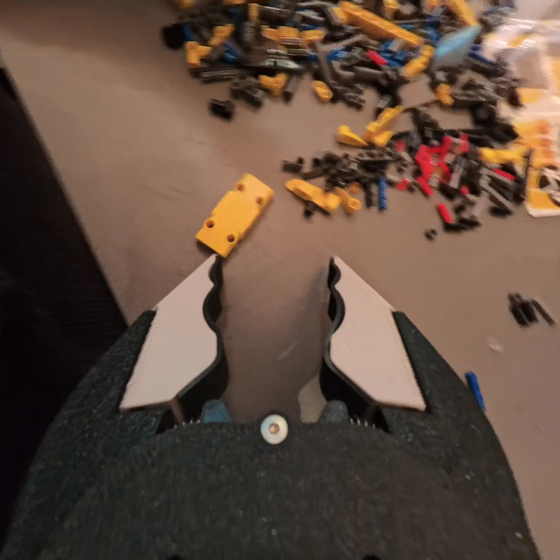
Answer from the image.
Question: what depth is the spot at pixel <507, 141> at
Answer in mm. Just the number.
Answer: 194

Question: How much is the distance from the bench at <127, 157> to the spot at pixel <504, 286> (mm)? Just the number.
Answer: 284

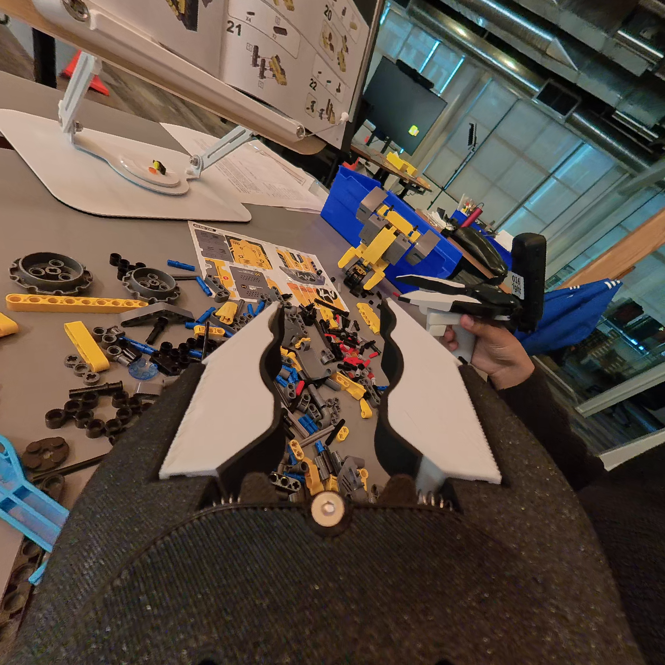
Question: what depth is the instruction booklet at <287, 54> at
Answer in mm. Just the number.
Answer: 262

Question: How much is the distance from the instruction booklet at <287, 54> to the spot at pixel <186, 413> (mm)? Just the number.
Answer: 340

